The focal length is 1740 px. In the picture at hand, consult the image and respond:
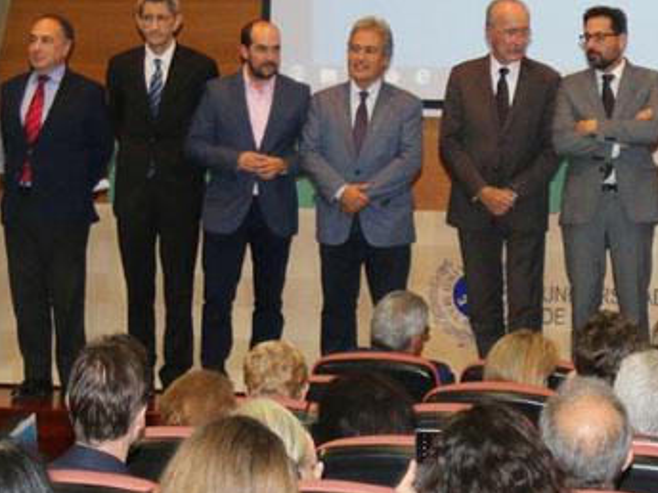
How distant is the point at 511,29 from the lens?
709cm

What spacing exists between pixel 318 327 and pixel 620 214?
1.63 m

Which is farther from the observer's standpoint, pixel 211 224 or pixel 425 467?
pixel 211 224

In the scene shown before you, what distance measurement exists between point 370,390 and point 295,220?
3.25 m

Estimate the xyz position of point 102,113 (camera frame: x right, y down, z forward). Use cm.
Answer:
(-91, -54, 712)

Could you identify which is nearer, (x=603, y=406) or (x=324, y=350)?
(x=603, y=406)

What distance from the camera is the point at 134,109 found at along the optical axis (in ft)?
23.6

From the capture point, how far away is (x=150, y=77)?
7231mm

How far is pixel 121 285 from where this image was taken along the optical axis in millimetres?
8177

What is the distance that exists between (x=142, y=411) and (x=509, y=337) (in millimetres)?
1469

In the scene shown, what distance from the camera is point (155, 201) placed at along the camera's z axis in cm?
721

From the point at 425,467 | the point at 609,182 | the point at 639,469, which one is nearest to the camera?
the point at 425,467

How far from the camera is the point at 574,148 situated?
6995 mm

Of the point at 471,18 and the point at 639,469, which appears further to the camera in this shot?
the point at 471,18

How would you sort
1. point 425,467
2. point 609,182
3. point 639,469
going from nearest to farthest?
point 425,467 → point 639,469 → point 609,182

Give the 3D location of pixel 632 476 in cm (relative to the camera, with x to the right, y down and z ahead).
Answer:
(62, 47, 352)

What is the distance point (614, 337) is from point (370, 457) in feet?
4.35

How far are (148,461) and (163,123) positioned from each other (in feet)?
11.6

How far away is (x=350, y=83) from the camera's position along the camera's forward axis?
285 inches

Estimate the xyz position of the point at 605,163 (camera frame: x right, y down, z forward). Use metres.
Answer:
(1.13, -0.34, 7.04)

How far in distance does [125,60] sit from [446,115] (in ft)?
4.40

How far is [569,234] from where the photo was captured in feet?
23.4

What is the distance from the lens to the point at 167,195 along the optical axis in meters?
7.20
